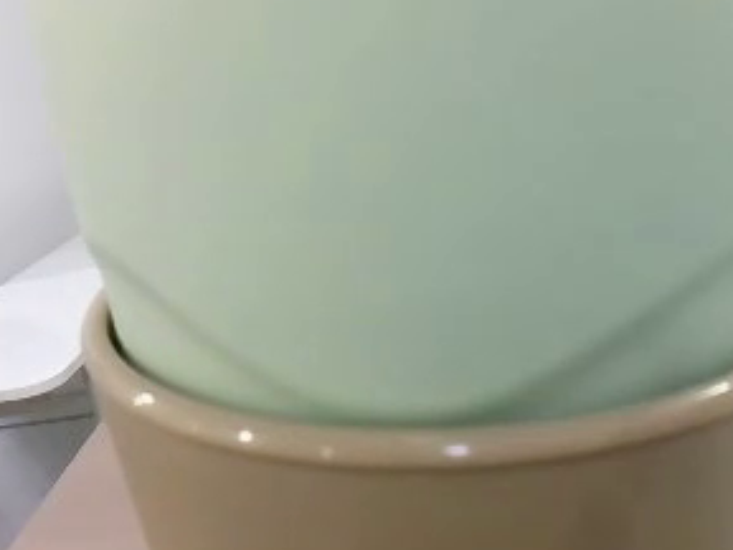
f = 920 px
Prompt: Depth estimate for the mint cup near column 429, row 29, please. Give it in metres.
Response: 0.057

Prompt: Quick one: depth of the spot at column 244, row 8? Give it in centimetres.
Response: 5.8

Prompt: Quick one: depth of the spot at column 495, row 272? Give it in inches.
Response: 2.5

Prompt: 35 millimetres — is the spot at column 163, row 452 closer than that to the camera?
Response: No.

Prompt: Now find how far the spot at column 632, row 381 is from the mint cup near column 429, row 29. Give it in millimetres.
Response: 30

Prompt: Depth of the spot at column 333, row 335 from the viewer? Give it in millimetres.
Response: 66

